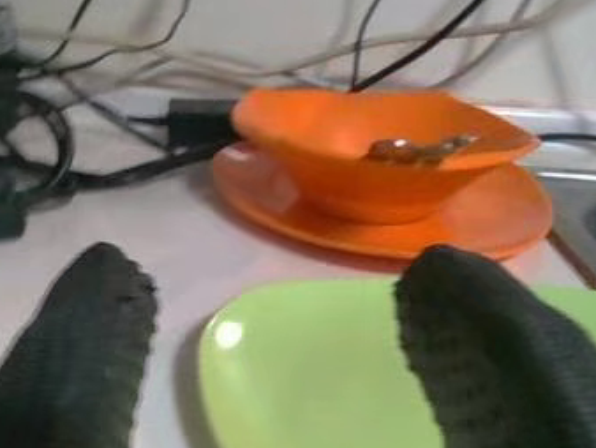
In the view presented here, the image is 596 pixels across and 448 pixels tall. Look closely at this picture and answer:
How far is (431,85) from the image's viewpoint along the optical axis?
0.658 meters

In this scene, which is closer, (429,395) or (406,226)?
(429,395)

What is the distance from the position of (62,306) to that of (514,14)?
24.49 inches

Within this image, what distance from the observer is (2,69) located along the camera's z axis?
1.874 ft

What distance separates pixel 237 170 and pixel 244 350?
0.237 m

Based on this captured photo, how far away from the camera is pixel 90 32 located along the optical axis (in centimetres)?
62.5

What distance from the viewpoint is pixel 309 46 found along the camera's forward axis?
63.4 cm

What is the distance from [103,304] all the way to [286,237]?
34.8 centimetres

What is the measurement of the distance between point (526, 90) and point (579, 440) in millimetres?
641

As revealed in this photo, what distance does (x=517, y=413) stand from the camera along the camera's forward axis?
0.071m

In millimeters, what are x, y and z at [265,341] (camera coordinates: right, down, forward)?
(-14, 50, 296)

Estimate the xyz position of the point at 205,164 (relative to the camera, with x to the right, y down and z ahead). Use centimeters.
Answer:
(-7.2, -4.4, 53.9)

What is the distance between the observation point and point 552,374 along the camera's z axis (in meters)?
0.071

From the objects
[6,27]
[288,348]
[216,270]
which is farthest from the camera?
[6,27]

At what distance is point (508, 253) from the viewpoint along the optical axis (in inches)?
16.80

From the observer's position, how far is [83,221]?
43.5 cm

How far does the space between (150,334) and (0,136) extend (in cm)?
47.1

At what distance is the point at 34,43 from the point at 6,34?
0.044 metres

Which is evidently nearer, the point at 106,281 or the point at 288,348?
the point at 106,281

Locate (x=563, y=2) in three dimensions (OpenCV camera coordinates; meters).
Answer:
(0.224, -0.188, 0.634)

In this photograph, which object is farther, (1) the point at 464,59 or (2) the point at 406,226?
(1) the point at 464,59

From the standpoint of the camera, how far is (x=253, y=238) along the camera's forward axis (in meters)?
0.425

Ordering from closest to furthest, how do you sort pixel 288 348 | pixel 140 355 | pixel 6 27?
pixel 140 355 → pixel 288 348 → pixel 6 27
